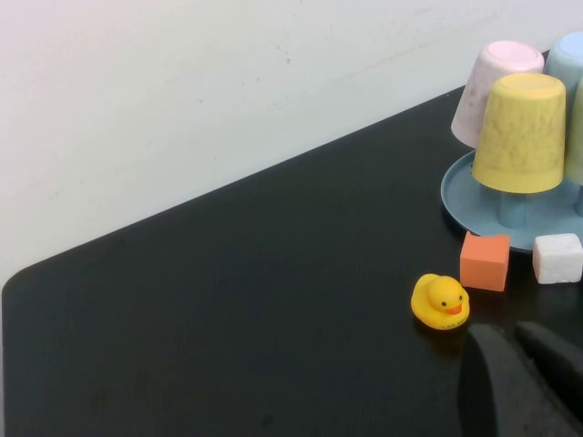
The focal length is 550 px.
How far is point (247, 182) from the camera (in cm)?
67.9
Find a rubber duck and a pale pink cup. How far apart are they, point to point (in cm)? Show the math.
Rubber duck: at (440, 300), depth ≈ 44.2 cm
Pale pink cup: at (503, 58), depth ≈ 50.0 cm
Gap in the image plane ≈ 22.1 cm
Depth gap = 50.0 − 44.2 = 5.8 cm
Straight-line distance = √(gap in the image plane² + depth gap²) = √(22.1² + 5.8²) = 22.8 cm
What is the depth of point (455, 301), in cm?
44.0
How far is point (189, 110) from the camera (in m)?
0.611
